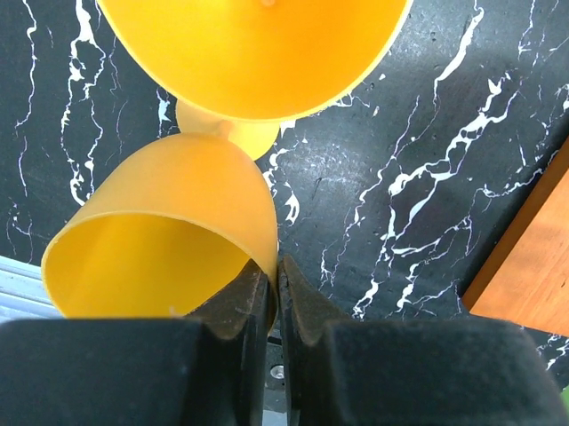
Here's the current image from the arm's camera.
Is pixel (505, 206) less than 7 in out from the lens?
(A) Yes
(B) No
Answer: B
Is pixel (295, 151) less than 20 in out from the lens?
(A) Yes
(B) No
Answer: A
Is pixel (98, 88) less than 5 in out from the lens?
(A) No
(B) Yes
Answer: A
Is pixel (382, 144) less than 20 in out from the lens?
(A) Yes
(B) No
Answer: A
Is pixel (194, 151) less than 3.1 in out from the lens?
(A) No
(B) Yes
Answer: A
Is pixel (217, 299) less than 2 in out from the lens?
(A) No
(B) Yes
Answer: A
